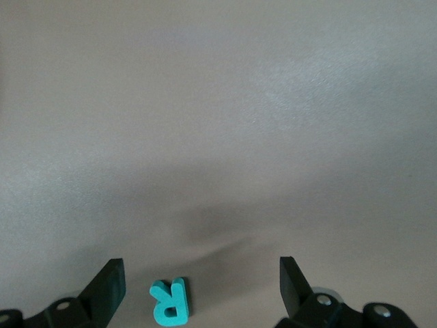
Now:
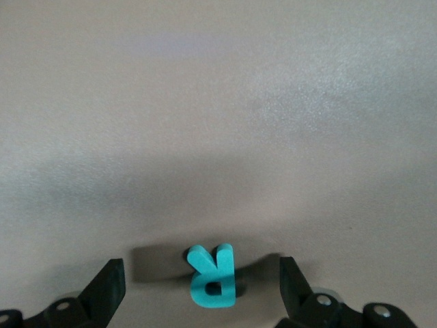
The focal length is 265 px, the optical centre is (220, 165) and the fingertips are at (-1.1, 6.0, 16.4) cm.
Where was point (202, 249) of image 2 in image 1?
[161, 284]
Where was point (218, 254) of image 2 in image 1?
[172, 287]
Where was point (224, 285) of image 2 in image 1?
[179, 308]
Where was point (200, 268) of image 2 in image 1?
[159, 298]
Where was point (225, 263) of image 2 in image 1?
[177, 293]
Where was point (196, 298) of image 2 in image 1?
[158, 319]
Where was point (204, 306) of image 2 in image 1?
[164, 325]
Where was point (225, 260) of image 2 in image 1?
[177, 291]
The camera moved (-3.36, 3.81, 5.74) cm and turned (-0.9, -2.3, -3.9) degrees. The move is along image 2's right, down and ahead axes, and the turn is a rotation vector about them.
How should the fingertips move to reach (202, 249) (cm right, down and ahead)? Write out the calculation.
In image 1: (161, 284)
Lens distortion: small
With the camera's turn undone = (161, 284) rotated by (0.9, 2.3, 3.9) degrees = (165, 274)
Parallax in x = 165 - 202 = -37 px
Pixels from centre = 165 - 220 = -55 px
Depth = (focal length · move right - pixels from centre · move ahead) / parallax = (265 · (-3.36) - (-55) · 5.74) / (-37) = (-890.4 - (-315.7)) / (-37) = -574.7 / (-37) = 15.5 cm
Right of the camera = (x - centre x) · depth / focal length = (202 - 220) · 15.5 / 265 = -1.1 cm
Down from the camera = (y - centre y) · depth / focal length = (249 - 165) · 15.5 / 265 = 4.9 cm
From the fingertips = (right, down, depth) - fingertips = (-1.1, 4.9, 15.5) - (-1.1, 6.0, 16.4) = (0.0, -1.1, -0.9) cm
Would closing now pinch that exact spot? maybe
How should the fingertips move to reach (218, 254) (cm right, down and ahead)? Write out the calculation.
In image 1: (172, 287)
Lens distortion: small
With the camera's turn undone = (172, 287) rotated by (0.9, 2.3, 3.9) degrees = (175, 278)
Parallax in x = 175 - 218 = -43 px
Pixels from centre = 175 - 220 = -45 px
Depth = (focal length · move right - pixels from centre · move ahead) / parallax = (265 · (-3.36) - (-45) · 5.74) / (-43) = (-890.4 - (-258.3)) / (-43) = -632.1 / (-43) = 14.7 cm
Right of the camera = (x - centre x) · depth / focal length = (218 - 220) · 14.7 / 265 = -0.1 cm
Down from the camera = (y - centre y) · depth / focal length = (254 - 165) · 14.7 / 265 = 4.9 cm
From the fingertips = (right, down, depth) - fingertips = (-0.1, 4.9, 14.7) - (-1.1, 6.0, 16.4) = (1.0, -1.1, -1.7) cm
Would closing now pinch that exact spot? maybe
